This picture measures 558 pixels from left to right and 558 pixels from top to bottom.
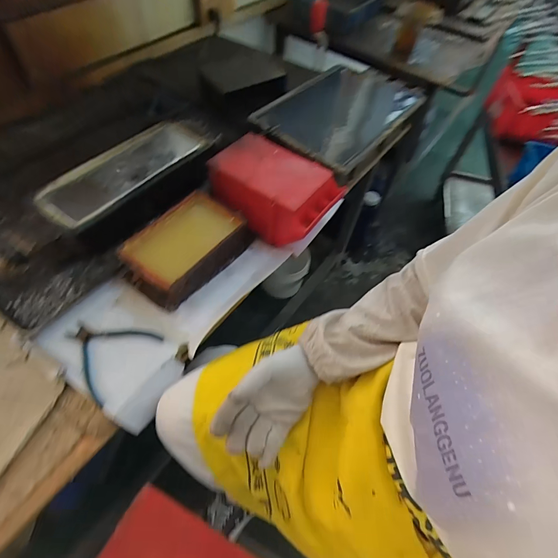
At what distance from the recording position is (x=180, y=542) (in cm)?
44.8

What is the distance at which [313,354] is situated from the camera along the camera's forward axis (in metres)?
0.42

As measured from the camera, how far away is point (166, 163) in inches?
25.89

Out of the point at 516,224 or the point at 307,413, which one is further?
the point at 307,413

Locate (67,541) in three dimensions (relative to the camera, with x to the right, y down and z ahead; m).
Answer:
(-0.580, 0.722, 0.901)

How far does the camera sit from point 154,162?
65.0 cm

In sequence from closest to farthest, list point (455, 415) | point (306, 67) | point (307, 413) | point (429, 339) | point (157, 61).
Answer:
point (455, 415) < point (429, 339) < point (307, 413) < point (157, 61) < point (306, 67)

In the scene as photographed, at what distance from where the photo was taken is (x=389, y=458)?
14.53 inches

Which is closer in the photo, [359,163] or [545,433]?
[545,433]

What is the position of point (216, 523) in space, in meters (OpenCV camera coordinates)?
(-0.135, 0.529, 0.710)

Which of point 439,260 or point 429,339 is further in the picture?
point 439,260

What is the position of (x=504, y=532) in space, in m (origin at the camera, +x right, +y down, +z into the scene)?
(0.141, 0.158, 0.204)

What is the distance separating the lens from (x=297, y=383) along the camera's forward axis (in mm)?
431

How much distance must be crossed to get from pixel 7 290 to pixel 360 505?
0.63 meters

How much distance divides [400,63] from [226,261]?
1.28 metres

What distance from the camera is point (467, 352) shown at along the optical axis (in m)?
0.25

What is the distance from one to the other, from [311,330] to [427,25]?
159.1cm

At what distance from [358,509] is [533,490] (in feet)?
0.76

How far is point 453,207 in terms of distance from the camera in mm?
1830

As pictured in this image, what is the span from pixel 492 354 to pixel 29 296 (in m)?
0.67

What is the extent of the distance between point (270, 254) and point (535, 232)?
0.46m

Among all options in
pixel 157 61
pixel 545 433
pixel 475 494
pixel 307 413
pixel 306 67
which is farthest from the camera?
pixel 306 67

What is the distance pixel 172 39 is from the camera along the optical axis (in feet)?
5.06
